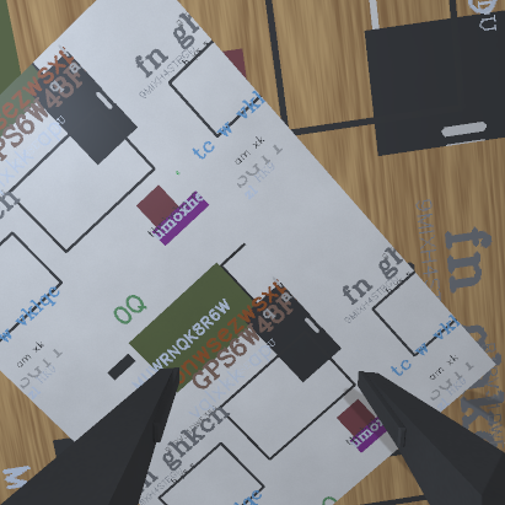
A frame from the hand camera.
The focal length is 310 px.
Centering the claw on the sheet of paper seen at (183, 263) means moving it 4 cm left and 2 cm up.
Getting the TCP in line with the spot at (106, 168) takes 8 cm left and 7 cm up.
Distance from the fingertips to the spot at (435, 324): 14 cm.
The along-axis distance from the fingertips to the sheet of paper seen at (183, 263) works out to 9 cm.
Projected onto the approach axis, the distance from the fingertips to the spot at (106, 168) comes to 9 cm.
